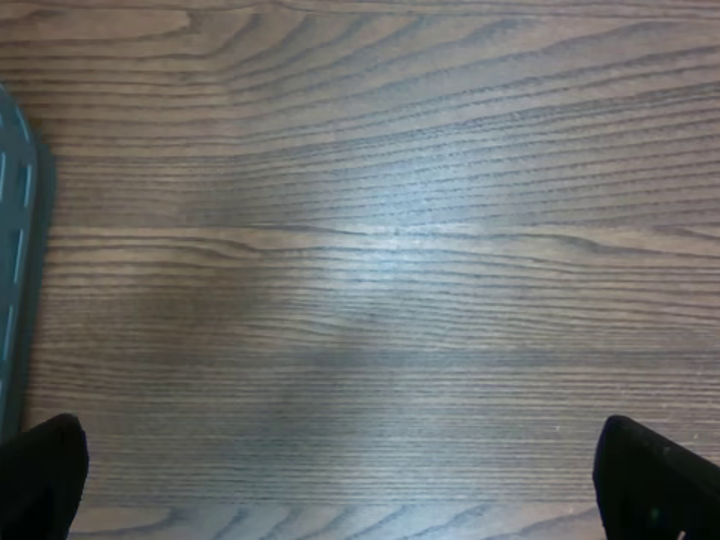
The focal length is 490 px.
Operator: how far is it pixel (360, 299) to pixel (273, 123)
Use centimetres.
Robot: 11.2 cm.
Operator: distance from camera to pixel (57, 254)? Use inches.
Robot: 10.5 in.
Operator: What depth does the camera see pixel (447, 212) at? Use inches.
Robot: 11.2 in.
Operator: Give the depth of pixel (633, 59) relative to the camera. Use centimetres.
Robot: 29.3 cm.
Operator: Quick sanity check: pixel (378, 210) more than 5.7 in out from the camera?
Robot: Yes.
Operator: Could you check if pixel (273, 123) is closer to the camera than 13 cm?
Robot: No.
